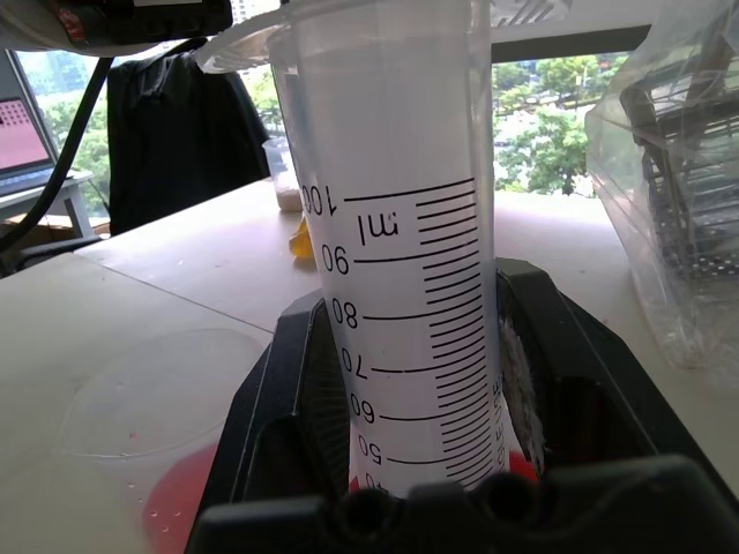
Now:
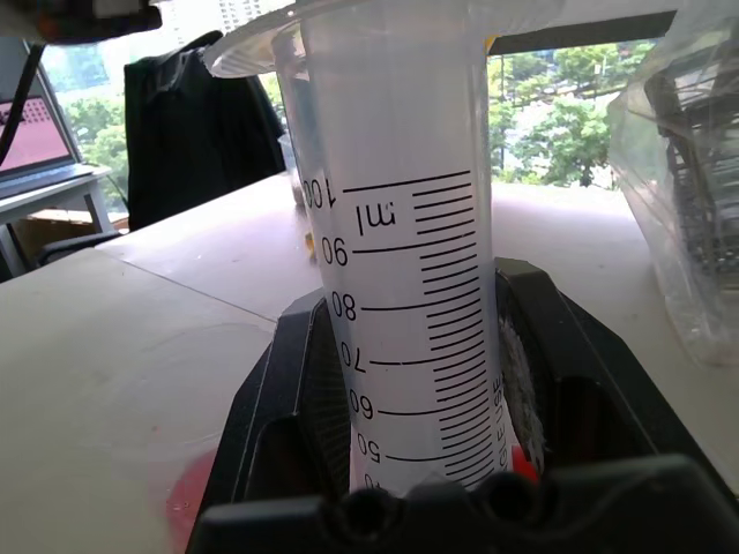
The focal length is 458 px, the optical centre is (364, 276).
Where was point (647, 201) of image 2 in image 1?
[624, 209]
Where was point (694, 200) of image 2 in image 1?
[669, 207]
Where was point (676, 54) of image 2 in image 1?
[650, 66]
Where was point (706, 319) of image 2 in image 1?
[681, 323]
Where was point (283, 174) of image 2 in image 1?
[268, 180]
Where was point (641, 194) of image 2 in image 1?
[619, 202]
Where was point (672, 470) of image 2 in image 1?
on the gripper
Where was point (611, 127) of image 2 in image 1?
[590, 136]
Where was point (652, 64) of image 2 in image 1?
[627, 75]
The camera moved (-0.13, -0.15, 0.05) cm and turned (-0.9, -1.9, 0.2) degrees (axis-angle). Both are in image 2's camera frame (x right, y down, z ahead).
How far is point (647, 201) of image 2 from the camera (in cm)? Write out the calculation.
In image 1: (624, 209)
Lens distortion: small
With the camera's turn undone = (624, 209) rotated by (0.9, 1.9, -0.2) degrees = (645, 199)
Disparity in x = 645 - 647 = -2 px, too small to triangulate
Estimated depth ≈ 28.3 cm
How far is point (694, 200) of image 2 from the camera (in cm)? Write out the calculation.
In image 1: (669, 207)
Lens distortion: small
With the camera's turn undone = (669, 207) rotated by (0.9, 1.9, -0.2) degrees = (692, 197)
Disparity in y = 197 - 200 = -3 px, too small to triangulate
Estimated depth ≈ 26.7 cm
